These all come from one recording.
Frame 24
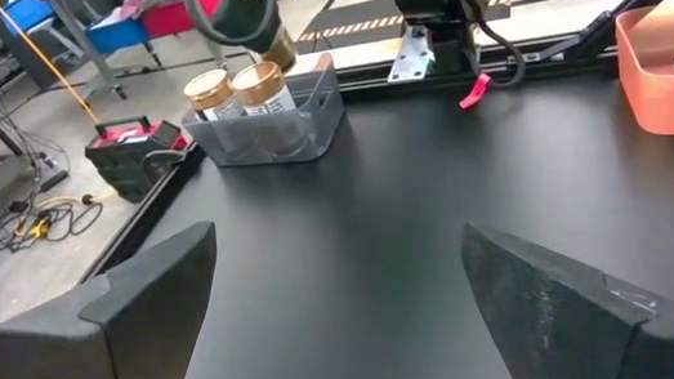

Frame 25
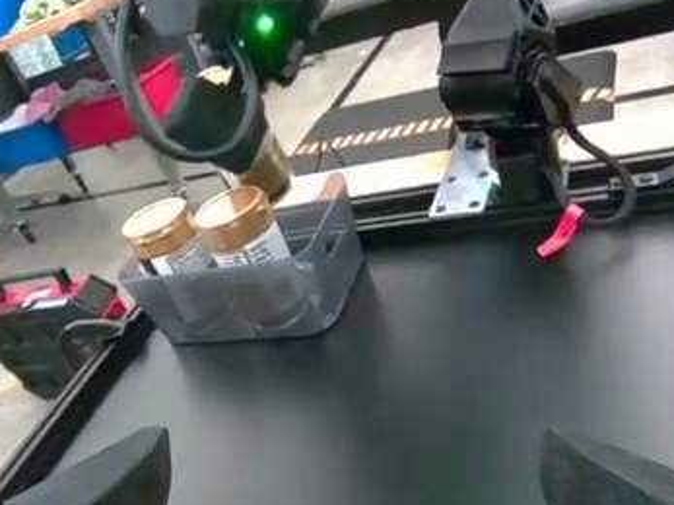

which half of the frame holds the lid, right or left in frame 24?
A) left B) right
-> A) left
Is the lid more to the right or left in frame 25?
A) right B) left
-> B) left
